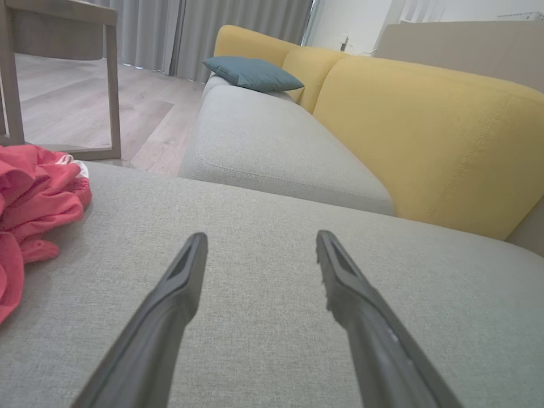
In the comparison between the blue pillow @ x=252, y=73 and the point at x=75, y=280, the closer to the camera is the point at x=75, y=280.
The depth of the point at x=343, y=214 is 48.4 centimeters.
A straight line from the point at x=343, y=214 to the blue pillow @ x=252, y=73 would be 139.9 centimeters long.
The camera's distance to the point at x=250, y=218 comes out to 37.9 centimeters.
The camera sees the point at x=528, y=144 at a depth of 62.8 centimeters.
